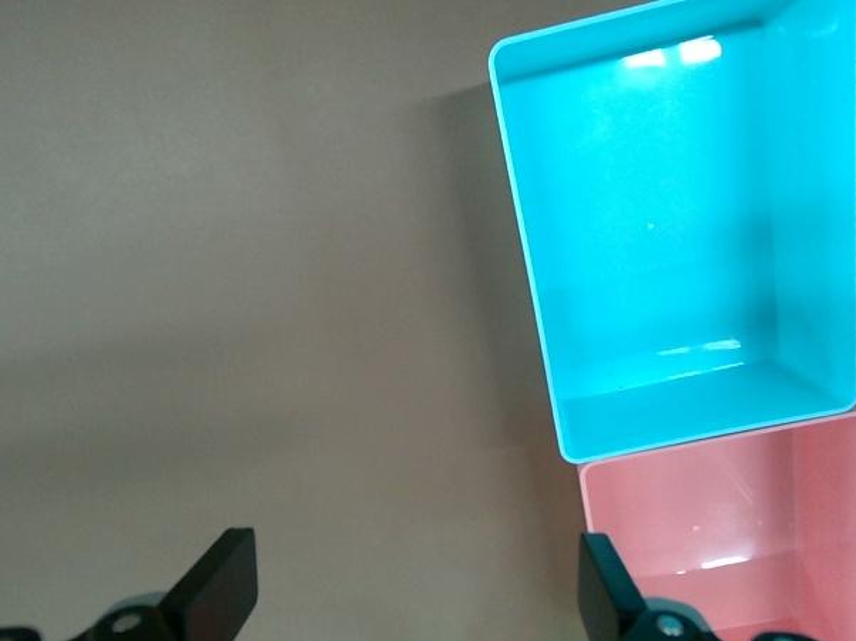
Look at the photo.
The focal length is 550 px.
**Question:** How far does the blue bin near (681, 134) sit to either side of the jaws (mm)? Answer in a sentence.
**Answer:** Seen from the wrist camera, the blue bin near (681, 134) is offset from the fingertips by 206 mm right.

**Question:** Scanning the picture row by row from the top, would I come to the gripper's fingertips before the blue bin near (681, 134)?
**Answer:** No.

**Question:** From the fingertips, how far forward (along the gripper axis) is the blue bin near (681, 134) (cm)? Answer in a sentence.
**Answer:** Along the gripper's pointing direction, the blue bin near (681, 134) lies ahead of the fingertips by 33.3 cm.

